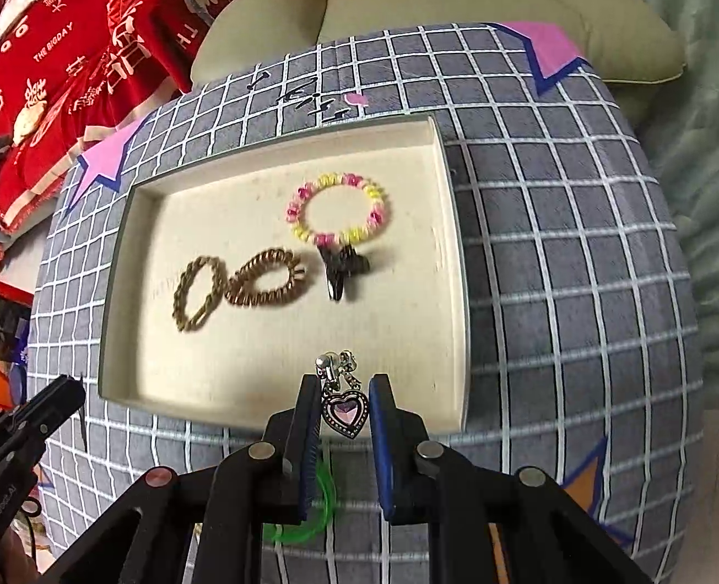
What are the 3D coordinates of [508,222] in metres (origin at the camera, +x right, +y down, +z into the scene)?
(0.105, -0.049, 0.219)

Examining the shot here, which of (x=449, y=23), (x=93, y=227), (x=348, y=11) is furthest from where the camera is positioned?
(x=348, y=11)

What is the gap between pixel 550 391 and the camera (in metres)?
0.186

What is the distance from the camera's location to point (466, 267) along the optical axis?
0.217 meters

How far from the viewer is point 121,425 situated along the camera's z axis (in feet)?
0.804

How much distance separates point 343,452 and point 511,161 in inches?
9.58

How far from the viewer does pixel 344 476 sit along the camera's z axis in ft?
0.651

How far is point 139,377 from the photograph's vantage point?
0.817ft

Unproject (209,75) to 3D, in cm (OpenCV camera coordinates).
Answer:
(-25.2, -37.7, 45.6)

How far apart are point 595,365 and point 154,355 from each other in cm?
34.1

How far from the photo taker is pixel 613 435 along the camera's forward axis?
167mm

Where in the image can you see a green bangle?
(322,509)

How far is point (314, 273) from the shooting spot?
235 millimetres

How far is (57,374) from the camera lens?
28.5 centimetres

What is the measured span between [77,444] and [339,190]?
389 millimetres

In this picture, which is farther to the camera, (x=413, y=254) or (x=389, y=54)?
(x=389, y=54)

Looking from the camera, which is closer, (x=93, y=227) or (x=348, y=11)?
(x=93, y=227)

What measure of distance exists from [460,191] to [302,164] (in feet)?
0.423

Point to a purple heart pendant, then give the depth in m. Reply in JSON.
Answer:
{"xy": [346, 413], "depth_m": 0.121}
